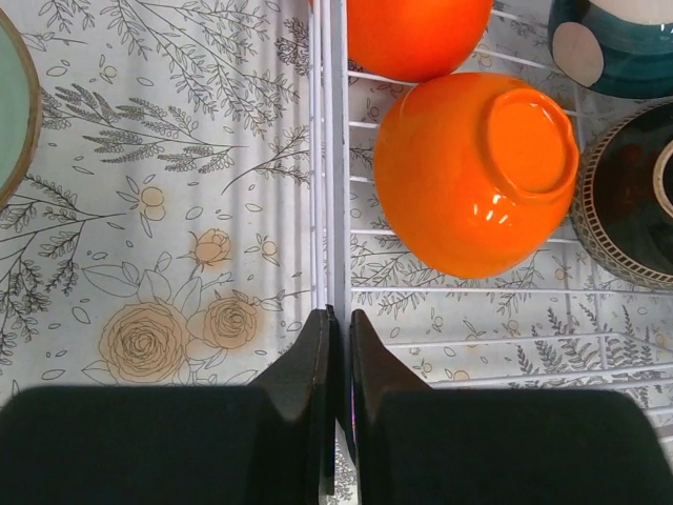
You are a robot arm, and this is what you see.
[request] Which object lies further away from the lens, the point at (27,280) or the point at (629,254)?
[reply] the point at (629,254)
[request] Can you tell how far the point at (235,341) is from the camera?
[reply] 23.2 cm
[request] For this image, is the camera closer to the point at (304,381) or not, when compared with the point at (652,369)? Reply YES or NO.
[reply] YES
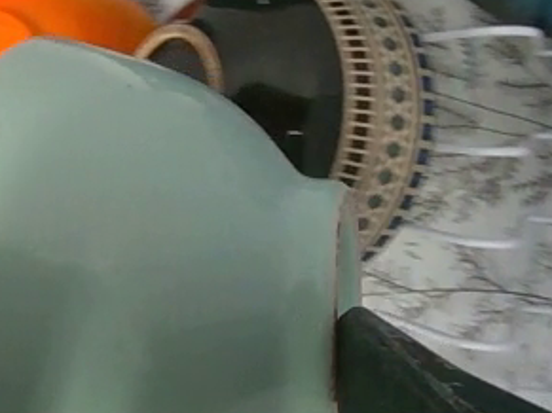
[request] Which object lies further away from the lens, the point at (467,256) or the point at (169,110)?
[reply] the point at (467,256)
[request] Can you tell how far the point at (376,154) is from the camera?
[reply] 24.6 cm
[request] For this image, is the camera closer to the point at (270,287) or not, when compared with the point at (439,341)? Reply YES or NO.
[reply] YES
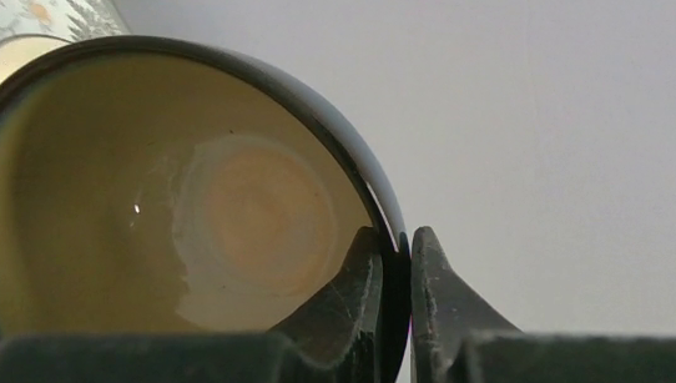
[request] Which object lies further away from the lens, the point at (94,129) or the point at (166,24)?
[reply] the point at (166,24)
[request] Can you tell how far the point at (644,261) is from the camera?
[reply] 46.3 cm
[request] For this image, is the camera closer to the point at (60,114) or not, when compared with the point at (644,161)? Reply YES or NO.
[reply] YES
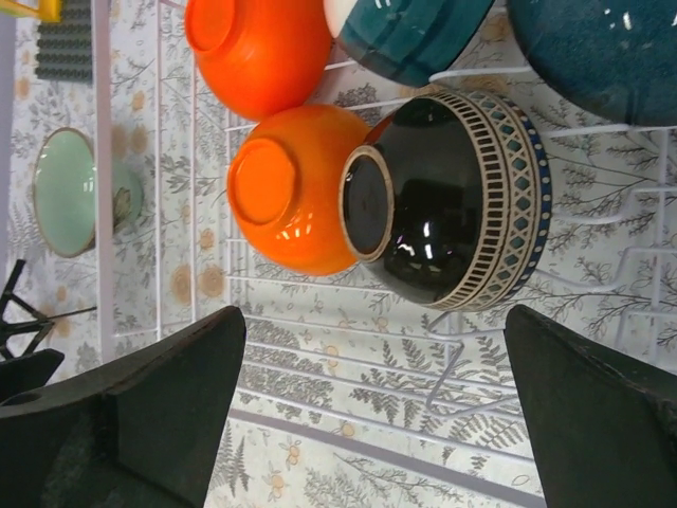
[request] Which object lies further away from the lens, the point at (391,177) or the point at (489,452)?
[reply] the point at (489,452)
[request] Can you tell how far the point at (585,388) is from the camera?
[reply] 8.9 cm
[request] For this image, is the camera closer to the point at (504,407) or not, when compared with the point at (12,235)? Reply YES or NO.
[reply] YES
